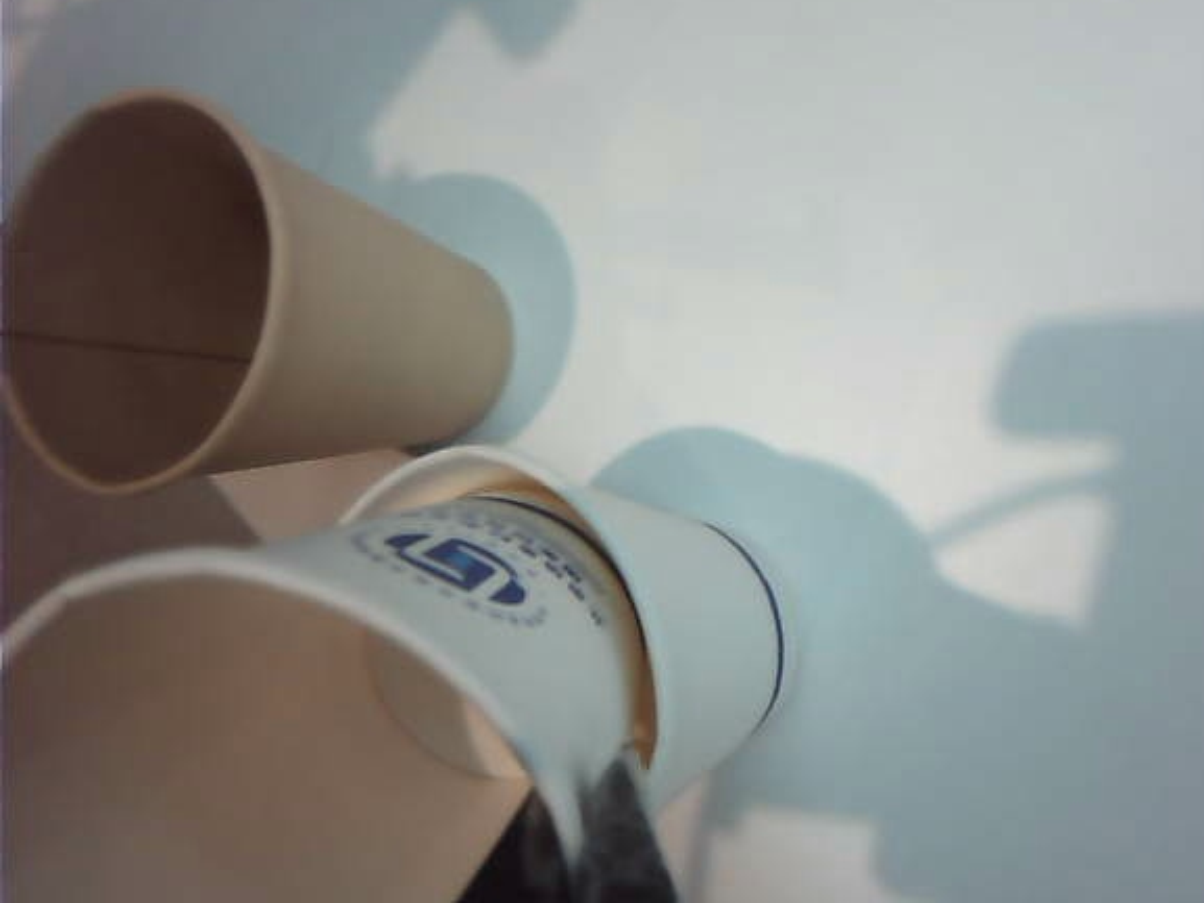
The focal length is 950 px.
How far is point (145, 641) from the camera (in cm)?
11.2
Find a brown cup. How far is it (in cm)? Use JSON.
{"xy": [215, 313], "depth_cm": 23.6}
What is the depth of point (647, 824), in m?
0.085
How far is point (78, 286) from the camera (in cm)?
20.7
